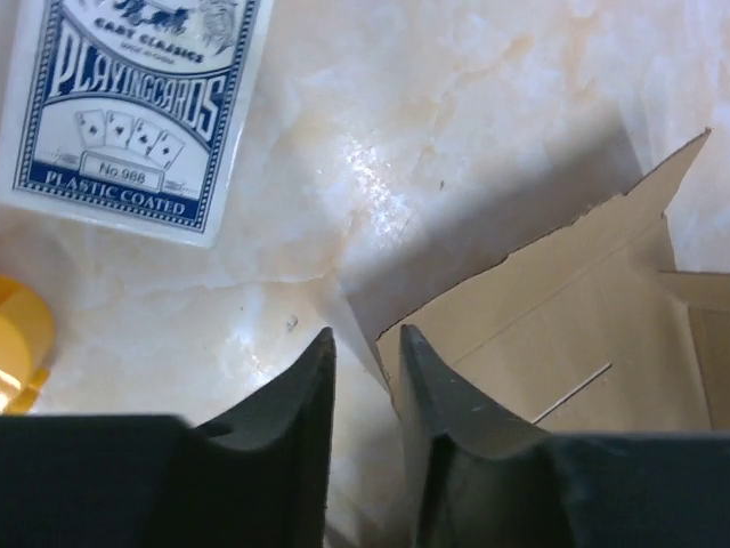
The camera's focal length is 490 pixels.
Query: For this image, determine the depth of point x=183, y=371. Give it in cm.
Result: 19
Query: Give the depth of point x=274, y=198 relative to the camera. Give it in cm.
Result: 19
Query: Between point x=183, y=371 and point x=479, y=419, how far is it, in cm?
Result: 15
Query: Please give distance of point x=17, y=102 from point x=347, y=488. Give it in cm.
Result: 20
